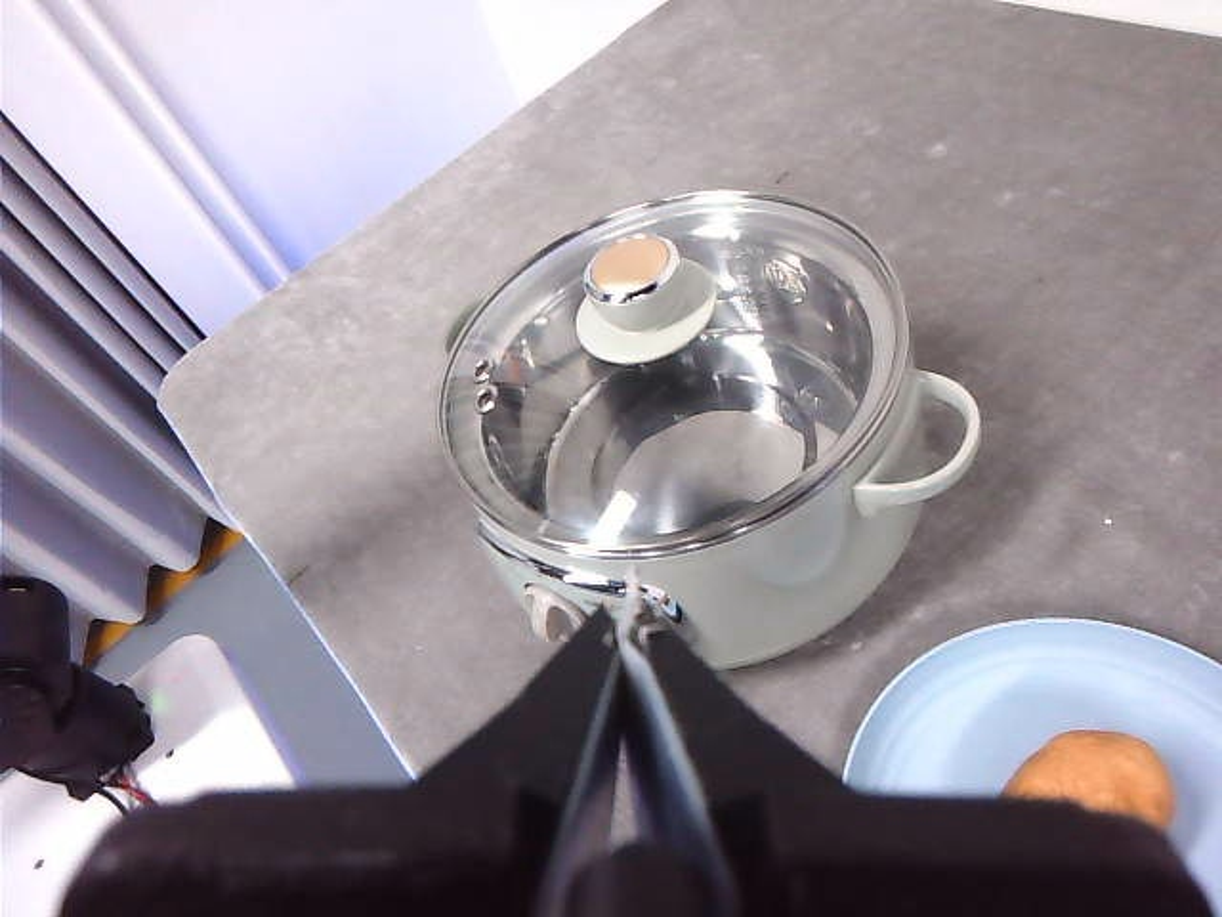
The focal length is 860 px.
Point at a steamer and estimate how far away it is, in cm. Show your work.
Pixel: (841, 526)
Edges: (495, 559), (904, 302)
Apparent size = √((904 − 495)² + (559 − 302)²) = 483 px
Real size ≈ 22.8 cm
Distance = focal length × real size ÷ apparent size = 860 × 22.8 ÷ 483 = 40.6 cm
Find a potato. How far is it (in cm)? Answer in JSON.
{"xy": [1093, 774], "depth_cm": 33.5}
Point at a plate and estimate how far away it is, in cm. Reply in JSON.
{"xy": [955, 734], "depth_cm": 40.3}
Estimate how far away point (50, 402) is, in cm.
134.2
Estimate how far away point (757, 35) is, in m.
0.851
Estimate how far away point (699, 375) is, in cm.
53.4
